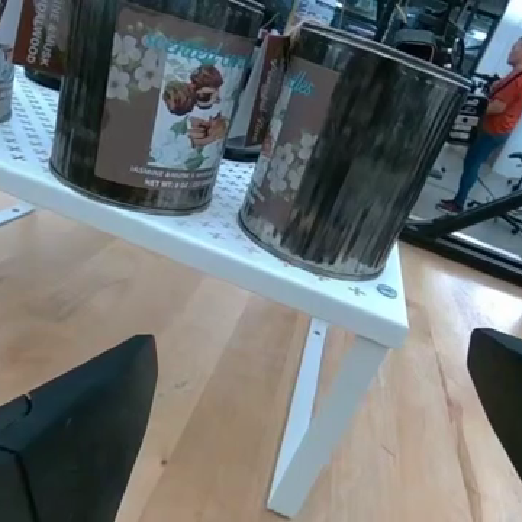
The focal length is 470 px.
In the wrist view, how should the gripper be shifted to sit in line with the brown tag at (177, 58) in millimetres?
left 43; up 68
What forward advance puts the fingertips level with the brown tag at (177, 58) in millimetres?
91
